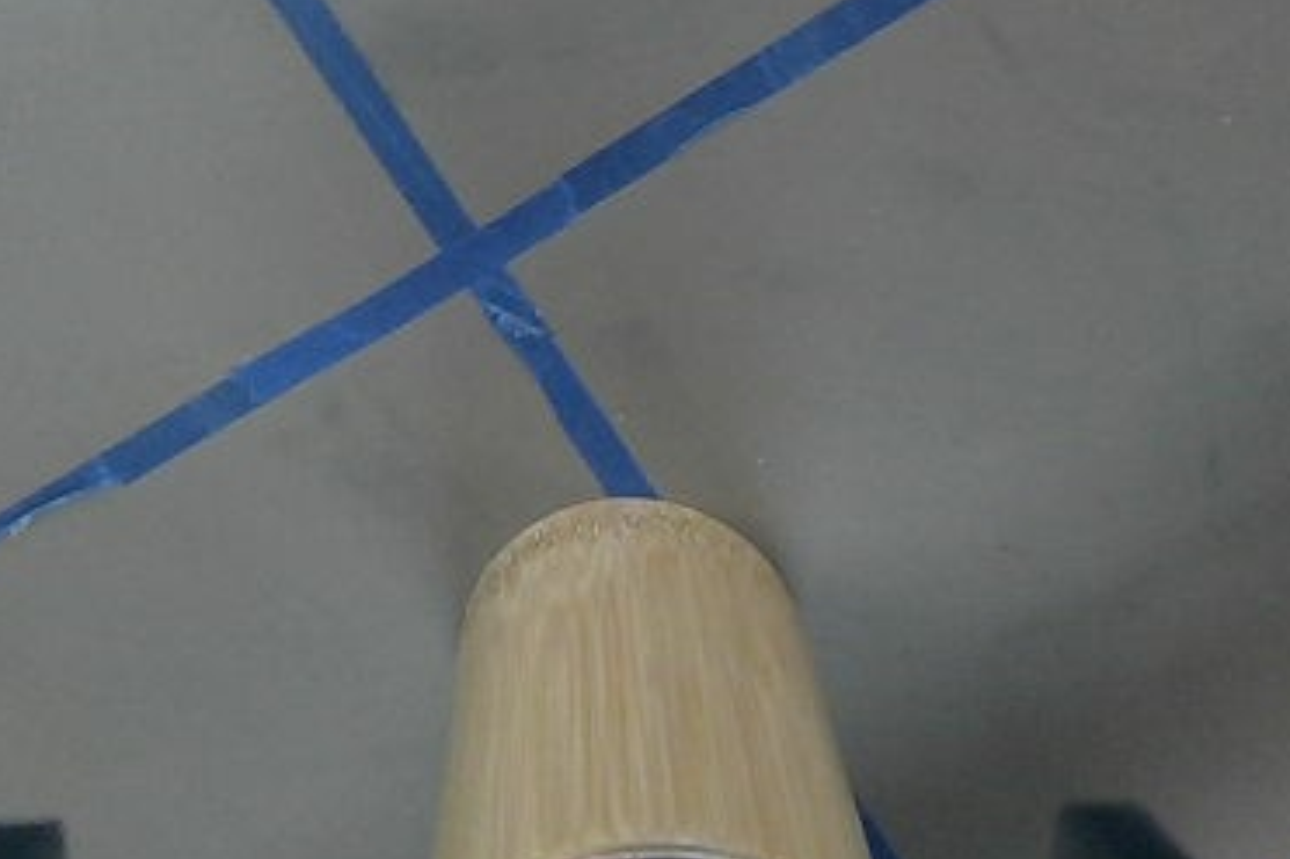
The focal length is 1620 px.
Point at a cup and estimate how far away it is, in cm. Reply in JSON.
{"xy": [638, 683], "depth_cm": 29.9}
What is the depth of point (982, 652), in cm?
37.9
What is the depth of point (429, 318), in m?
0.37
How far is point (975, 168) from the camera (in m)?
0.35
